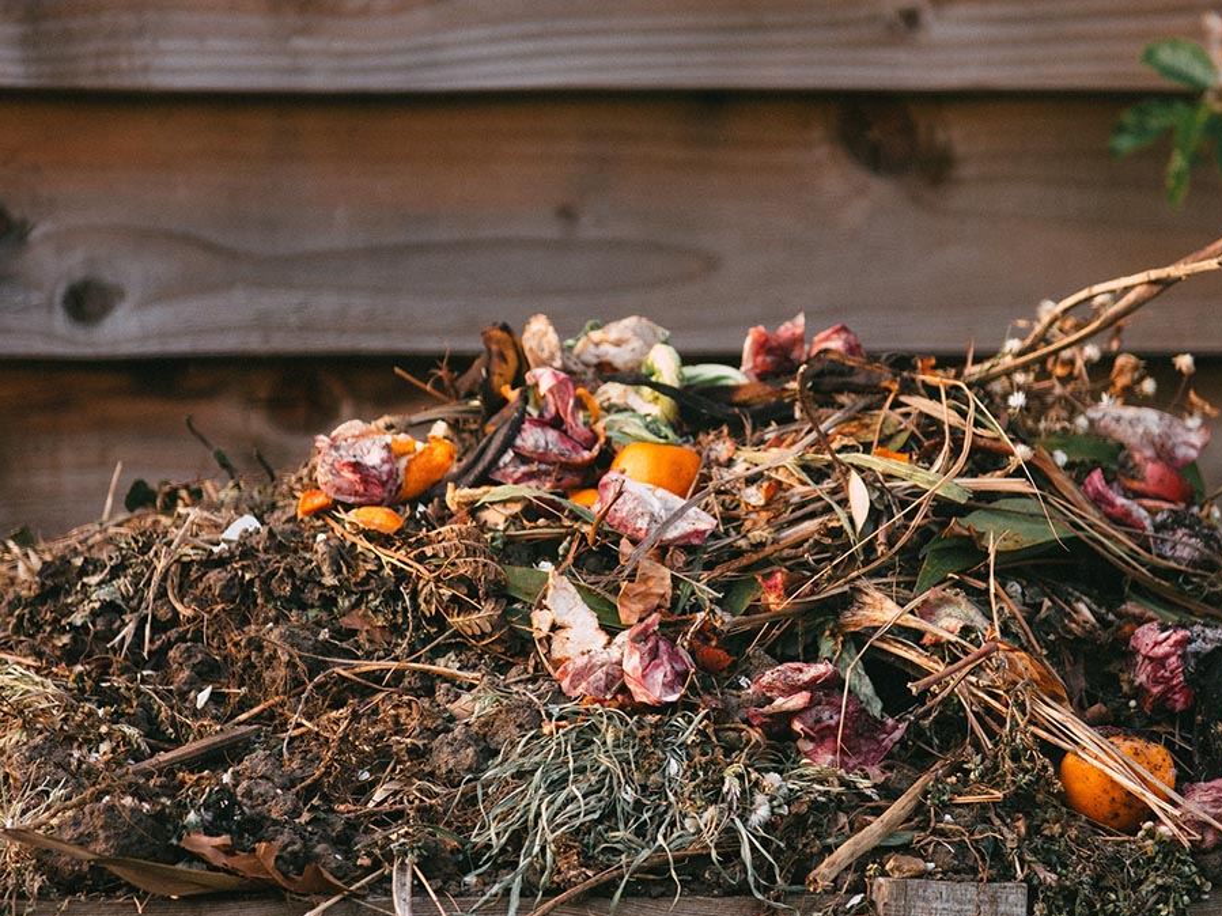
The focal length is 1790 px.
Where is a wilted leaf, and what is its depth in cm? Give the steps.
Location: (258, 865)
Opposite edges: (181, 840), (344, 890)
Span in pixels = sqrt((344 - 181)**2 + (890 - 840)**2) = 170 px
Real span ~ 9.2 cm
Distance from the camera = focal length * real span / span in pixels = 1790 * 9.2 / 170 = 96.9 cm
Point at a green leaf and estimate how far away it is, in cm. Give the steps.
Location: (910, 474)
Opposite edges: (843, 453), (971, 495)
Span in pixels = sqrt((971 - 843)**2 + (495 - 453)**2) = 135 px
Real span ~ 8.7 cm
Distance from the camera = focal length * real span / span in pixels = 1790 * 8.7 / 135 = 115.4 cm
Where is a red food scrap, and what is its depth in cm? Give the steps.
Location: (821, 715)
Opposite edges: (755, 680), (888, 752)
Span in pixels = sqrt((888 - 755)**2 + (752 - 680)**2) = 151 px
Real span ~ 9.0 cm
Distance from the camera = focal length * real span / span in pixels = 1790 * 9.0 / 151 = 106.7 cm
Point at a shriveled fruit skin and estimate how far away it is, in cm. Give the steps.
Location: (1111, 793)
Opposite edges: (1066, 803), (1173, 760)
Span in pixels = sqrt((1173 - 1066)**2 + (803 - 760)**2) = 115 px
Real span ~ 6.8 cm
Distance from the camera = focal length * real span / span in pixels = 1790 * 6.8 / 115 = 105.8 cm
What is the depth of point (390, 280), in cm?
150.3
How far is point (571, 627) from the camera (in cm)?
109.4
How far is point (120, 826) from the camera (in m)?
0.98
